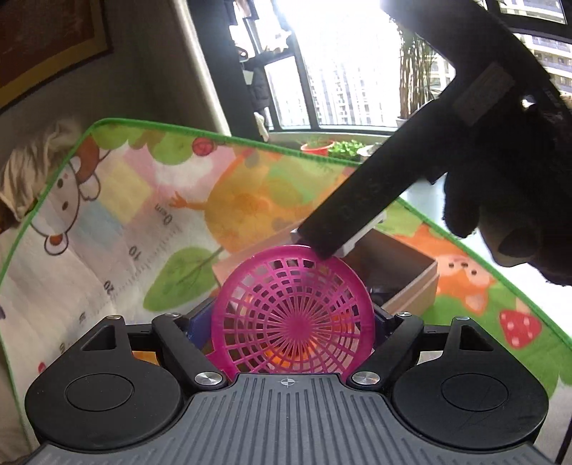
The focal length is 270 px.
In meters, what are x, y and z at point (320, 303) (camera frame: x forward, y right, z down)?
(0.124, 0.016, 0.032)

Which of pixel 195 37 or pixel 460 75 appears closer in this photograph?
pixel 460 75

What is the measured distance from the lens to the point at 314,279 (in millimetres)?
126

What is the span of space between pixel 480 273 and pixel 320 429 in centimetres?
34.8

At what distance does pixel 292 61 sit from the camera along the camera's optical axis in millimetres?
2431

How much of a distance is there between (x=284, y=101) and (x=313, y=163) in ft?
9.158

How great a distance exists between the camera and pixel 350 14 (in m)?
1.733

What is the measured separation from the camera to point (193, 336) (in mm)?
109

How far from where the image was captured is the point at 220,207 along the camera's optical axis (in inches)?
19.83

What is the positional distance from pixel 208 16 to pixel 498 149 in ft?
4.143

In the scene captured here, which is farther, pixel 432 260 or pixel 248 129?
pixel 248 129

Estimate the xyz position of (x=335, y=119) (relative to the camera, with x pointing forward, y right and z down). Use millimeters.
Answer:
(2605, 508, -1231)

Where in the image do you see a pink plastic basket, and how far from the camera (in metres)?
[293, 311], 0.125 metres

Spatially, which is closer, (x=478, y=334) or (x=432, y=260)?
(x=478, y=334)

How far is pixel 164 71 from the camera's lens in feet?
2.492

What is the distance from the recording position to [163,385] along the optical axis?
55 mm

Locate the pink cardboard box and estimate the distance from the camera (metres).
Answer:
(414, 282), 0.228 metres

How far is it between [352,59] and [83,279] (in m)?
2.601

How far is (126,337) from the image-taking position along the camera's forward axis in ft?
0.253
